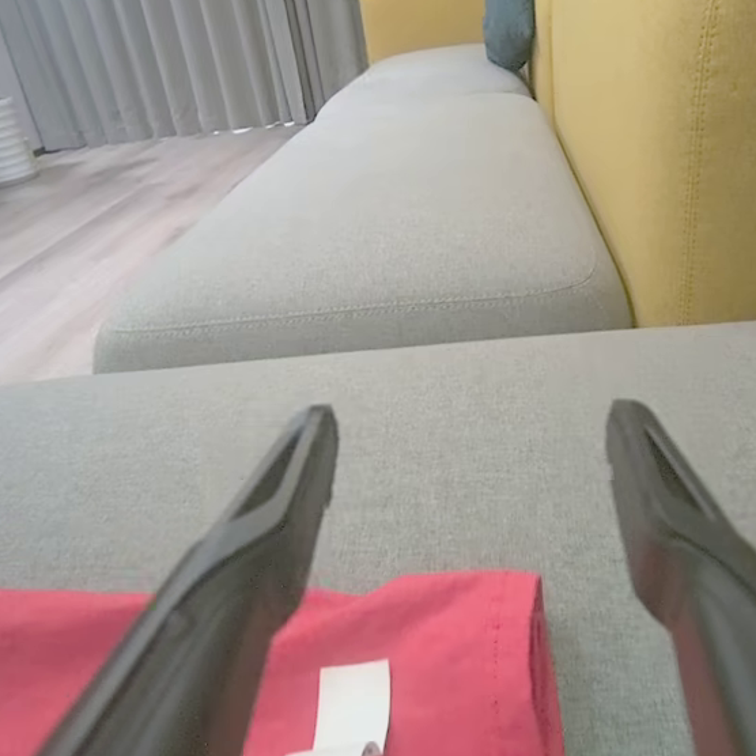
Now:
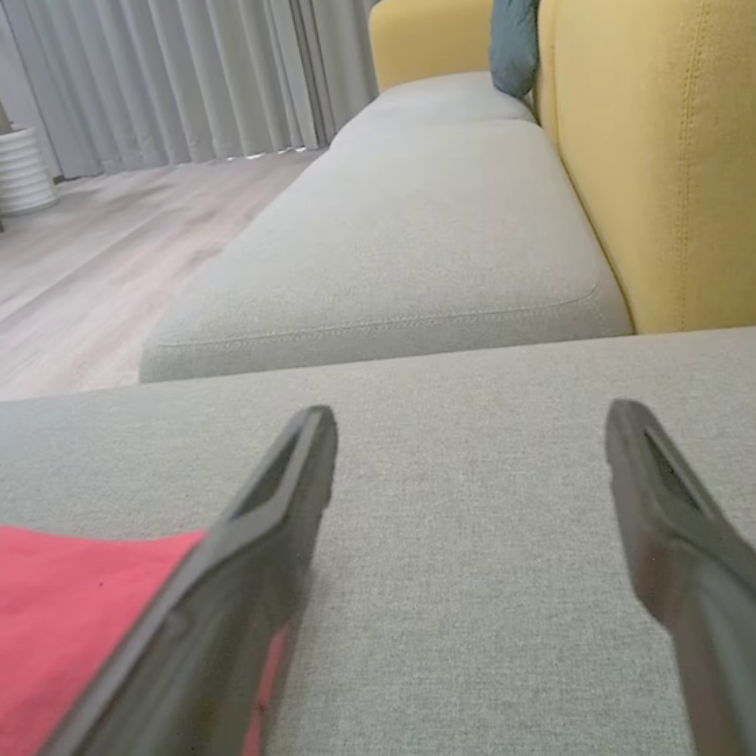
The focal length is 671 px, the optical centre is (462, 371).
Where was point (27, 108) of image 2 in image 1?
[6, 76]
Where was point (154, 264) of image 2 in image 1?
[132, 241]
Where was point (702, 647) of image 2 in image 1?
on the gripper
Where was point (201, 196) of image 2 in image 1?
[185, 171]
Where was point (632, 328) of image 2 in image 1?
[632, 319]
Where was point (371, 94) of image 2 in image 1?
[361, 67]
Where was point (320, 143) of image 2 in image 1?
[307, 117]
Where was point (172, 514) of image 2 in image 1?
[88, 541]
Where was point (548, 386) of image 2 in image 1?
[539, 389]
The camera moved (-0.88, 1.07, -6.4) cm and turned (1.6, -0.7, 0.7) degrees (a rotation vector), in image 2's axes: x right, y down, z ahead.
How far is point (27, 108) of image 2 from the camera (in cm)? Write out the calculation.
In image 1: (6, 76)
Lens distortion: too large to triangulate
Depth ≈ 360.3 cm
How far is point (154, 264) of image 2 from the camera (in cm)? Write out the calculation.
In image 1: (132, 241)
Lens distortion: small
Corrected for the turn = (132, 241) rotated by (-1.6, 0.7, -0.7) degrees = (142, 265)
Disparity in x = 142 - 154 = -12 px
Pixels from centre = 142 - 462 = -320 px
Depth = (focal length × move right - pixels from centre × move ahead) / disparity = (671 × (-0.88) - (-320) × (-6.4)) / (-12) = (-590.48 - 2048) / (-12) = -2638.48 / (-12) = 219.9 cm
